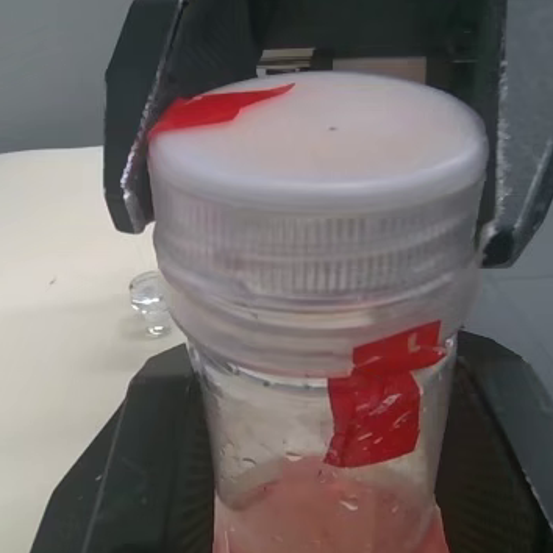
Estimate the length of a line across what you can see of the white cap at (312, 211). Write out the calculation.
True size ≈ 3.2 cm
Endpoints: (156, 223), (479, 199)
Size in pixels = √((479 − 156)² + (223 − 199)²) = 324 px
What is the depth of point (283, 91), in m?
0.073
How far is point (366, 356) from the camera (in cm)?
6.1
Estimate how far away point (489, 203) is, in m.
0.063
